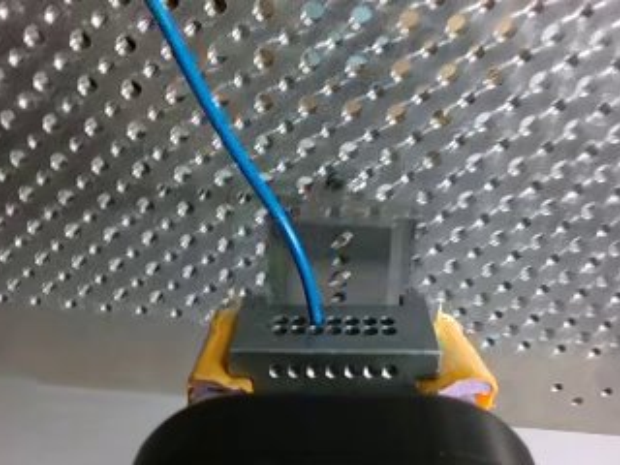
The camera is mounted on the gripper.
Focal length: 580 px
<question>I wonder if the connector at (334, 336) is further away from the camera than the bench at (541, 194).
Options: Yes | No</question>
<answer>No</answer>
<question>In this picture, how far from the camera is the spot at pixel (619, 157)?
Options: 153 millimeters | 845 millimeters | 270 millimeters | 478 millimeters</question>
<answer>270 millimeters</answer>
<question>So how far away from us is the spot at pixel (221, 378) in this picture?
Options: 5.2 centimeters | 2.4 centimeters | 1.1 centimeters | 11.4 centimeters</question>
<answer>11.4 centimeters</answer>
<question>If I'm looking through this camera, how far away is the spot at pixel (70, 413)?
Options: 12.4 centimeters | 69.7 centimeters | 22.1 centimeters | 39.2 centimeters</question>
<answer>39.2 centimeters</answer>
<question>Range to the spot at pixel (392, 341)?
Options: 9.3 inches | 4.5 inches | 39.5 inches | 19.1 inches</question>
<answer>4.5 inches</answer>
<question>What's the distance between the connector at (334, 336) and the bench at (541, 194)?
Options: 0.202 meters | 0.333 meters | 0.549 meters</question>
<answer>0.202 meters</answer>
